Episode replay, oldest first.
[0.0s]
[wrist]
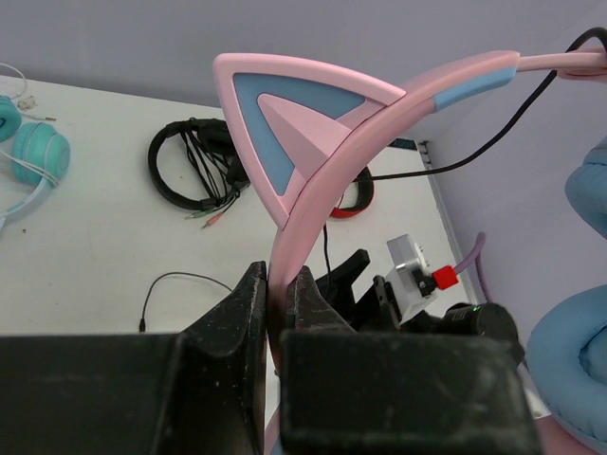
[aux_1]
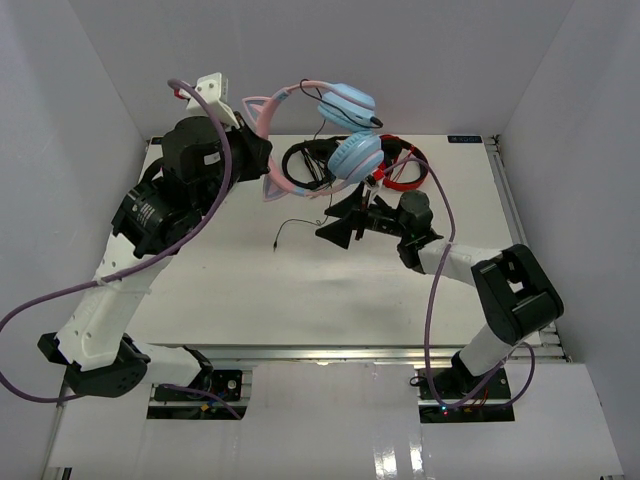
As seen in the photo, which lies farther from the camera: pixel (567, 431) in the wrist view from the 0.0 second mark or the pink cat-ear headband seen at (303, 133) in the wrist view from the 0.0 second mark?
pixel (567, 431) in the wrist view from the 0.0 second mark
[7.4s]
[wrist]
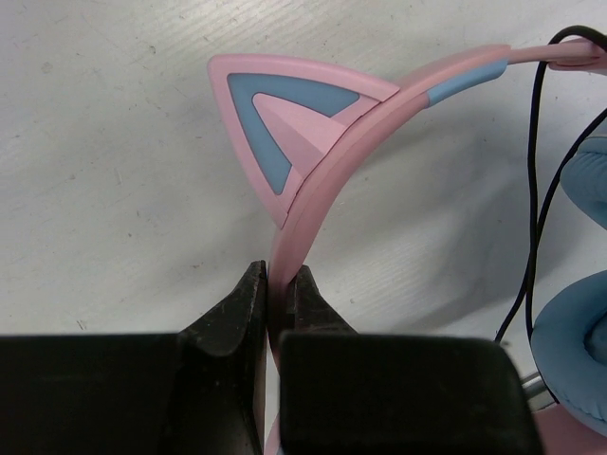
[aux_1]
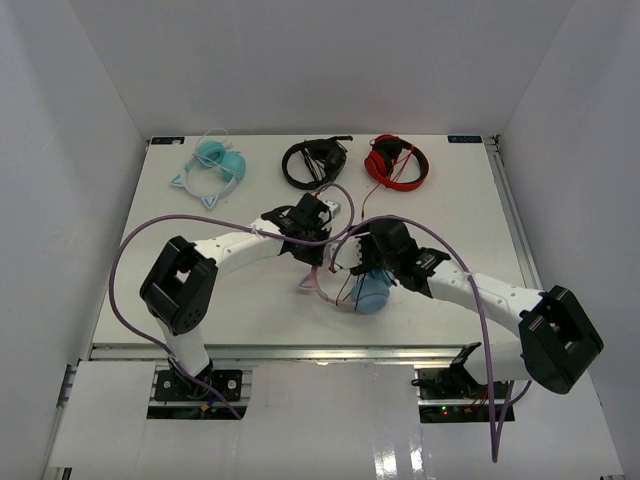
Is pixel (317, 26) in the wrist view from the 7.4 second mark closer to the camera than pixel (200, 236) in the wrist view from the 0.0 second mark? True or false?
true
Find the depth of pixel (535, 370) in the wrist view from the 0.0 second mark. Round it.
16 centimetres
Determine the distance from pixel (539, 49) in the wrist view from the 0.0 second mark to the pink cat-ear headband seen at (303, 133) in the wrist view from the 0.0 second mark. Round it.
85 centimetres
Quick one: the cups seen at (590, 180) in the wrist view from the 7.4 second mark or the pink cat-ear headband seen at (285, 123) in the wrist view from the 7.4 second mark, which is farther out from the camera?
the cups
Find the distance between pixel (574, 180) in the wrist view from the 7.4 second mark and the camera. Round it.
14 centimetres
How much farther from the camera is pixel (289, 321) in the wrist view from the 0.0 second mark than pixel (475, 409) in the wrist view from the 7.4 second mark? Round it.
6 centimetres
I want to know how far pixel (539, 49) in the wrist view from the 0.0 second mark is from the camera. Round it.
73 centimetres
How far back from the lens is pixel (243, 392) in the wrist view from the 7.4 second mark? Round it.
7 centimetres
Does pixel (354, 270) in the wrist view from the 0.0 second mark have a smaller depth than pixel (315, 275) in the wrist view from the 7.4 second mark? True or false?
false
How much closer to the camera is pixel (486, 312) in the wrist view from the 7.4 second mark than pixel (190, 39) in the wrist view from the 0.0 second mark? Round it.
36 centimetres
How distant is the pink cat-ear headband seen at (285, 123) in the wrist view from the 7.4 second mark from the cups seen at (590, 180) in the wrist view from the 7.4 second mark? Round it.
11 centimetres
